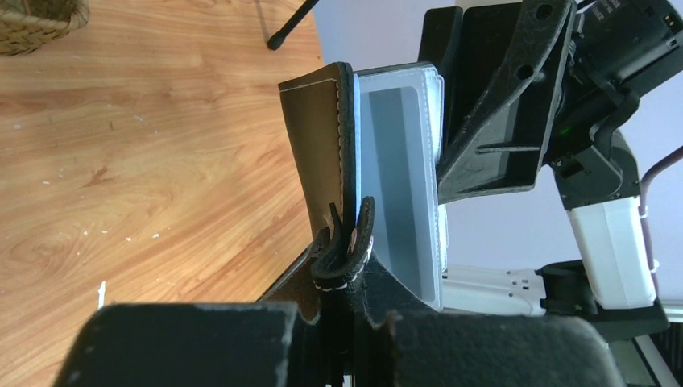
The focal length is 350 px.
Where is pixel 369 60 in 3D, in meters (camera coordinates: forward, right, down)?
(0.704, 0.043, -0.276)

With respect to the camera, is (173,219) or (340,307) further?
(173,219)

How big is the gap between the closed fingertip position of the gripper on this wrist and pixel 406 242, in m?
0.035

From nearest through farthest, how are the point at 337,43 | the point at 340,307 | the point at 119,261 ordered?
the point at 340,307, the point at 119,261, the point at 337,43

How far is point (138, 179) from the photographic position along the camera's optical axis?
12.26 inches

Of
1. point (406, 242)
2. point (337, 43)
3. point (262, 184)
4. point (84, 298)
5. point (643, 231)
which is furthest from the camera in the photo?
point (337, 43)

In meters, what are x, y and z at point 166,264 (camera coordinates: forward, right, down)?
(0.329, -0.173, 0.064)

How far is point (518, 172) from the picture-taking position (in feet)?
0.637

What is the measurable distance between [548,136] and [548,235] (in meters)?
0.600

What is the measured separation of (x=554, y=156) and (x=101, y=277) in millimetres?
377

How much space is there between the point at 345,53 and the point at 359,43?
0.036 metres

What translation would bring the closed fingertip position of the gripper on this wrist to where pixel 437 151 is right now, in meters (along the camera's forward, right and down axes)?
(0.007, 0.042, -0.038)

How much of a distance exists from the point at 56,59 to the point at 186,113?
11.9cm

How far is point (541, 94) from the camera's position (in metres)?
0.184

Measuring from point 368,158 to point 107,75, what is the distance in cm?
26.8

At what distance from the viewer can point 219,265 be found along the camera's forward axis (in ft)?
1.284

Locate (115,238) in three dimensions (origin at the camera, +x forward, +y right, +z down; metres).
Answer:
(0.288, -0.194, 0.034)

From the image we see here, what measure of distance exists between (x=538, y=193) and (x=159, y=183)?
2.145 feet

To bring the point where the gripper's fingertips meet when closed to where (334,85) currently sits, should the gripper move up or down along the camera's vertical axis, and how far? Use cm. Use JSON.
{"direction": "up", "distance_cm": 5.6}

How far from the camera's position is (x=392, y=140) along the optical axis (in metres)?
0.152

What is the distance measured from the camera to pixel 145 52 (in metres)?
0.329

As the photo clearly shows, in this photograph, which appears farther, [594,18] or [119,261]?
[119,261]

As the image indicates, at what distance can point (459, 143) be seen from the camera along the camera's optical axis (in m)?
0.165

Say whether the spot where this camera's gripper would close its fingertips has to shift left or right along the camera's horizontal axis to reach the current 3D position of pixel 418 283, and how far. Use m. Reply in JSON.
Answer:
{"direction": "right", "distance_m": 0.036}

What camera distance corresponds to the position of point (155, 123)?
13.06 inches

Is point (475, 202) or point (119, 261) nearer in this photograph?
point (119, 261)

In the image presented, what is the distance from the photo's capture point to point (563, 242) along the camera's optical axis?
69.7 centimetres
